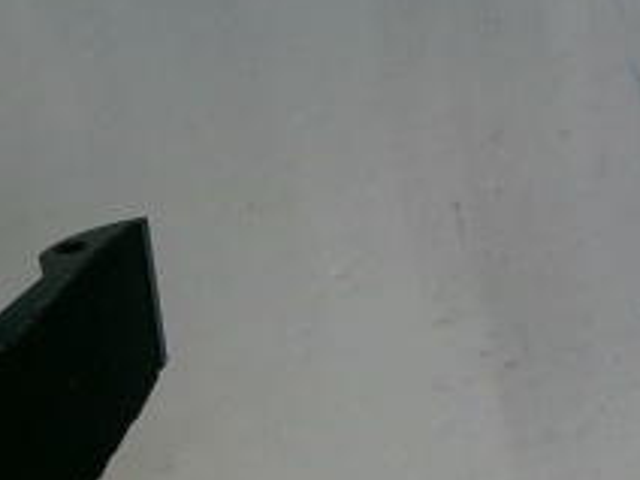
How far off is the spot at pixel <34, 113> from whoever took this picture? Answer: 230 mm
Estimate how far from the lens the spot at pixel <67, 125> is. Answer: 230 mm
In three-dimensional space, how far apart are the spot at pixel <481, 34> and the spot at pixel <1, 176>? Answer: 172 mm
